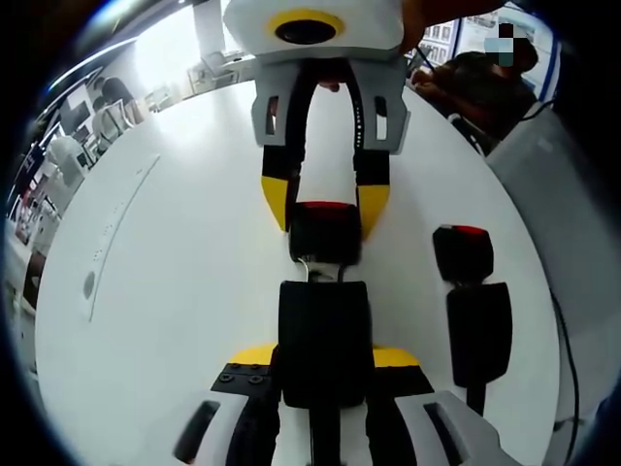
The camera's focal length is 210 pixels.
* **point x=423, y=169 depth from viewpoint:** 0.21 m
* **nearest pick (point x=345, y=267, point x=152, y=192):** point x=345, y=267
* **sensor-to-point x=264, y=127 distance:** 0.12 m
* **3D distance between point x=290, y=171 and point x=423, y=169:** 0.17 m
* **d(point x=345, y=267, point x=306, y=185):** 0.09 m
* **point x=306, y=185 z-depth:** 0.19 m
